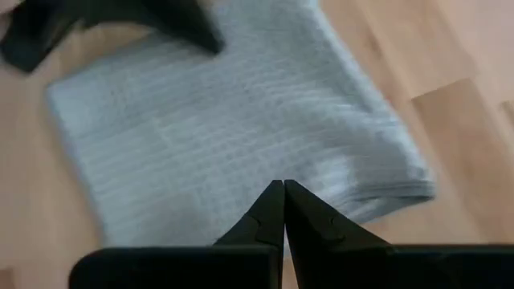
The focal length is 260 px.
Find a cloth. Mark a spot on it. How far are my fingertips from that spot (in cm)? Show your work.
Where the fingertips would meet: at (284, 190), depth ~ 10.9 cm
Cloth: at (189, 125), depth ~ 18.2 cm
Ahead = object depth - fingertip depth = 18.2 - 10.9 = 7.3 cm
Right of the fingertips ~ -5.8 cm
Down from the fingertips ~ -3.2 cm
Straight-line distance = sqrt(ahead**2 + right**2 + down**2) = sqrt(7.3**2 + (-5.8)**2 + (-3.2)**2) = 9.9 cm
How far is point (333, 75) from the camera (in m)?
0.170
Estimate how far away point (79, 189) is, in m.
0.189
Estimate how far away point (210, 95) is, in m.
0.183
